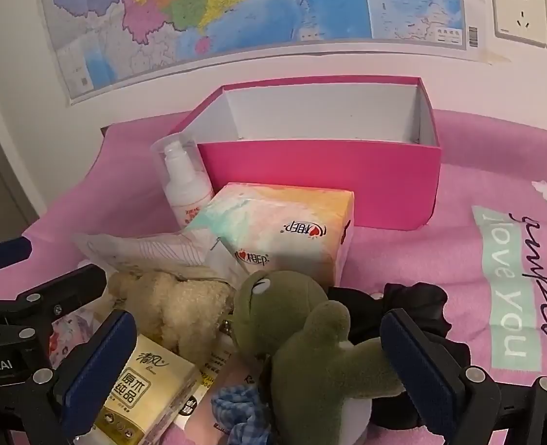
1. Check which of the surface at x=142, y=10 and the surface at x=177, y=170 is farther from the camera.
The more distant is the surface at x=142, y=10.
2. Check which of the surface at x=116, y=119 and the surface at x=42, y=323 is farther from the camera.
The more distant is the surface at x=116, y=119.
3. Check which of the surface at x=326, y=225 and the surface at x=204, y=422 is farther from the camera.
The more distant is the surface at x=326, y=225.
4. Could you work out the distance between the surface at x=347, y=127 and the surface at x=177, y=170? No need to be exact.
Approximately 25 centimetres.
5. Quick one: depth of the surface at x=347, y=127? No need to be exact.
I'd estimate 39 centimetres.
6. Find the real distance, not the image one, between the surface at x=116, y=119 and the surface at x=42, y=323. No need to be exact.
Approximately 67 centimetres.
